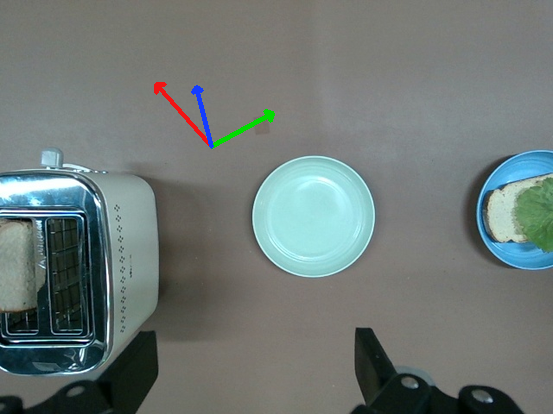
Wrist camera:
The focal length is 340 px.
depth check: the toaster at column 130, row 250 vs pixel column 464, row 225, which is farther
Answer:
Pixel column 464, row 225
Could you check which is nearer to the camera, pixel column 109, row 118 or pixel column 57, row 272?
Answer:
Pixel column 57, row 272
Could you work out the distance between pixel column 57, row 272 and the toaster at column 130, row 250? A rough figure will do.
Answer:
Roughly 9 centimeters
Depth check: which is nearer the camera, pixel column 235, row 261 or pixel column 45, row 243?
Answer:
Pixel column 45, row 243
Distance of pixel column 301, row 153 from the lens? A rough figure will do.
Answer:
Roughly 56 centimeters
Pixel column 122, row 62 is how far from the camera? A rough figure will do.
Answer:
Roughly 55 centimeters
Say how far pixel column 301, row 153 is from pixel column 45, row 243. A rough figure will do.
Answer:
Roughly 38 centimeters
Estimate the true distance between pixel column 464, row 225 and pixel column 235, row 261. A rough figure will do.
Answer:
Roughly 40 centimeters
